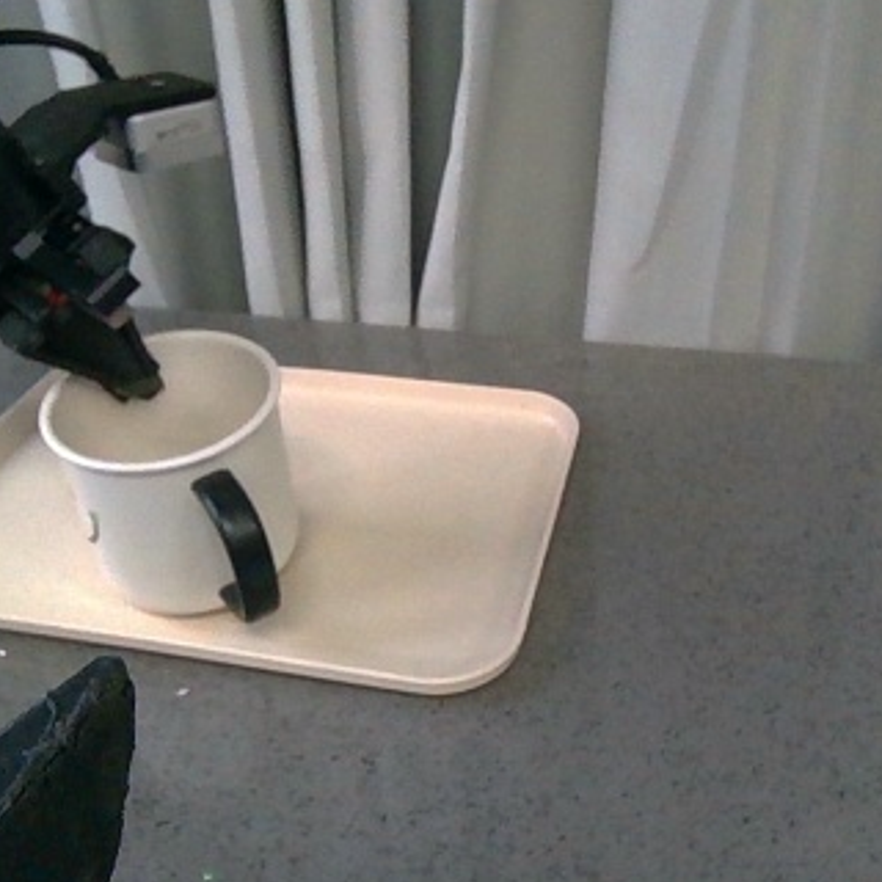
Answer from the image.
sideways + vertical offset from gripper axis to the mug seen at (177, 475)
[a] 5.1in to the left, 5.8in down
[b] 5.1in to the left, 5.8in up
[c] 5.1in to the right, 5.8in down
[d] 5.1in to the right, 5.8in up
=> a
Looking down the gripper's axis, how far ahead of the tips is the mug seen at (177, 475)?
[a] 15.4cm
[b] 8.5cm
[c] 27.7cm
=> c
